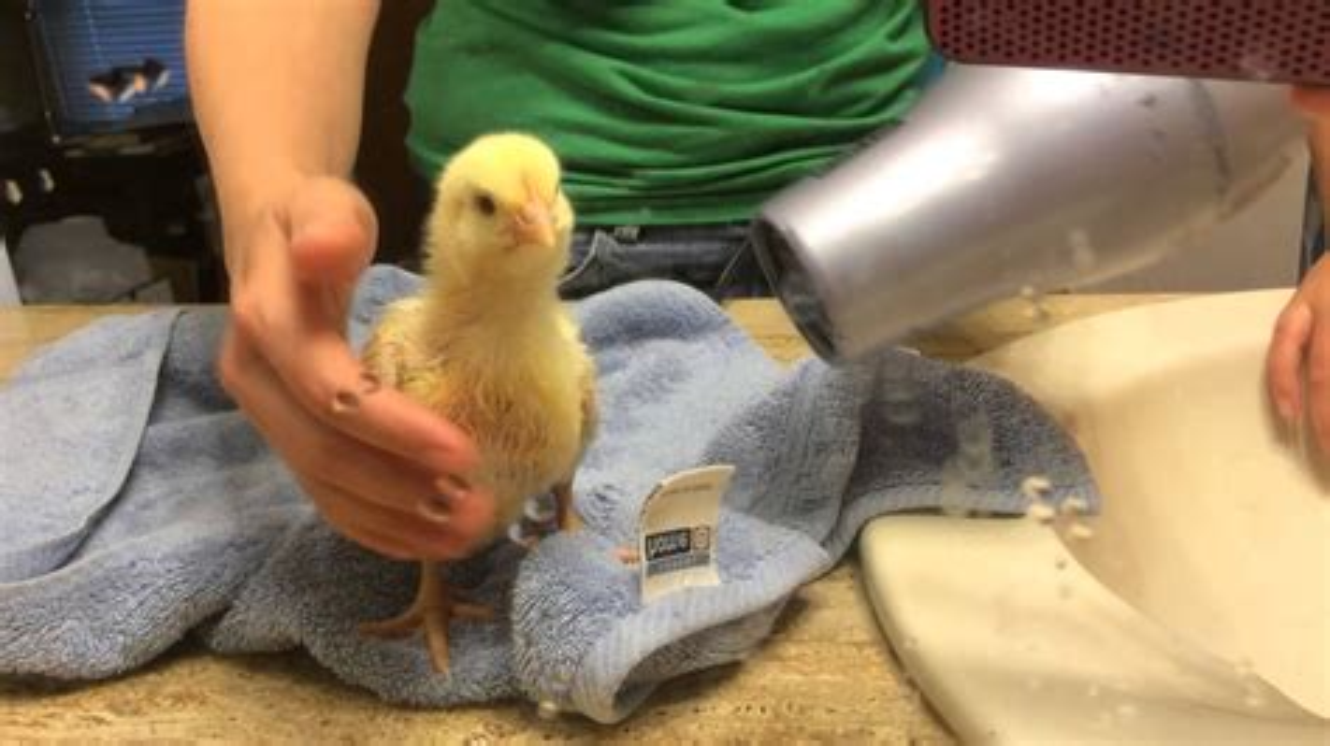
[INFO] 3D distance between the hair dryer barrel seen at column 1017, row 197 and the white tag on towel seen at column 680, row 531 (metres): 0.168
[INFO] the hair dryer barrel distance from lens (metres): 0.739
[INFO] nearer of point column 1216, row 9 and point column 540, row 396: point column 1216, row 9
